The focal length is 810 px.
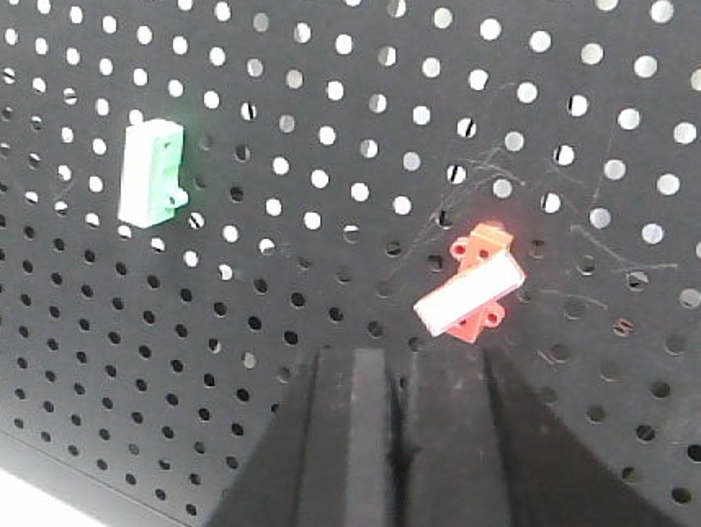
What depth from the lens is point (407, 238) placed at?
27.9 cm

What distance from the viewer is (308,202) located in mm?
293

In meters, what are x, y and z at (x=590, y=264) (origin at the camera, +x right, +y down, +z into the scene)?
(0.077, 0.000, 0.256)

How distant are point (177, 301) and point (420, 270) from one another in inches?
4.25

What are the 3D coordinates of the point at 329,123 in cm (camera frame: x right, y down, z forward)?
(-0.8, -4.9, 28.0)

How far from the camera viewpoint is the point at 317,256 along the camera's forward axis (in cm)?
29.7

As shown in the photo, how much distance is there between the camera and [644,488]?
10.59 inches

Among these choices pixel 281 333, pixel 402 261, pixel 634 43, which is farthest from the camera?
pixel 281 333

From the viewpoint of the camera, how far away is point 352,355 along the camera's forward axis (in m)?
0.11

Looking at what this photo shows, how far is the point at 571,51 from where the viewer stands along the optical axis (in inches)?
9.40

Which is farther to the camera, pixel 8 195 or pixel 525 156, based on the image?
pixel 8 195

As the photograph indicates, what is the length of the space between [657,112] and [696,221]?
1.37 inches

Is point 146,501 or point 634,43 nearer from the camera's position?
point 634,43

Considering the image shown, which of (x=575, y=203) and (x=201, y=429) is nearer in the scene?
(x=575, y=203)

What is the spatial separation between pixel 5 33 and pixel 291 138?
0.14 metres

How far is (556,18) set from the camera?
23.8 centimetres

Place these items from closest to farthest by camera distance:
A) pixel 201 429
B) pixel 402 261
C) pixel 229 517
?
pixel 229 517 → pixel 402 261 → pixel 201 429

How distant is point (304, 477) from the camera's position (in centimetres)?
8.4

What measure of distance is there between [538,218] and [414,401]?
0.17 m

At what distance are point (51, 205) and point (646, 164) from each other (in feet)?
0.79

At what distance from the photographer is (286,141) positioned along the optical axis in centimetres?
28.9

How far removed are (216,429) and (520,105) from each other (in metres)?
0.18

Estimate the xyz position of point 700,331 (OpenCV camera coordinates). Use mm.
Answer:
(107, 21, 245)
